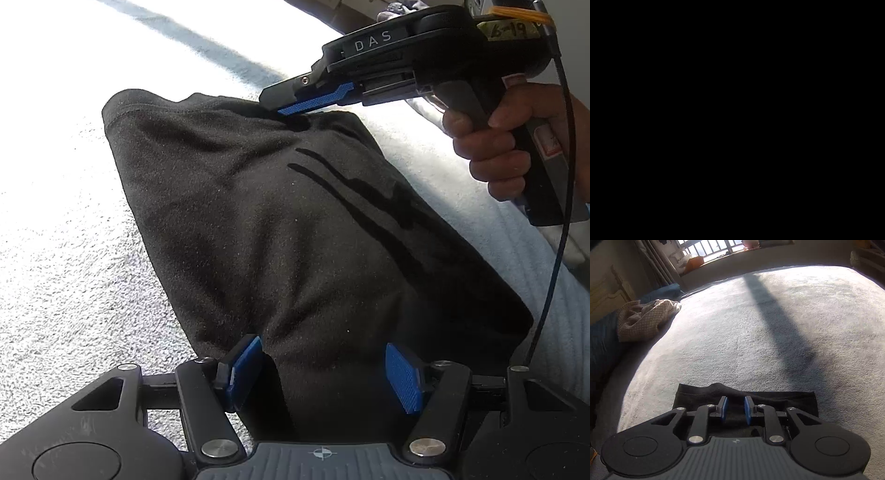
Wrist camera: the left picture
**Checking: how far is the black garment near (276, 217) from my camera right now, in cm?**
20.0 cm

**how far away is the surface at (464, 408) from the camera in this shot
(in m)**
0.071 m

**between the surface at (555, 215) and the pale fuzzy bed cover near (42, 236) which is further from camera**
the surface at (555, 215)

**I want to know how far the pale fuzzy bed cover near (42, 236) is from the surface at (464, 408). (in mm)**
182 mm

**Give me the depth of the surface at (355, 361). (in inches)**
6.1 in

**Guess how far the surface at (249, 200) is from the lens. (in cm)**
20.2 cm

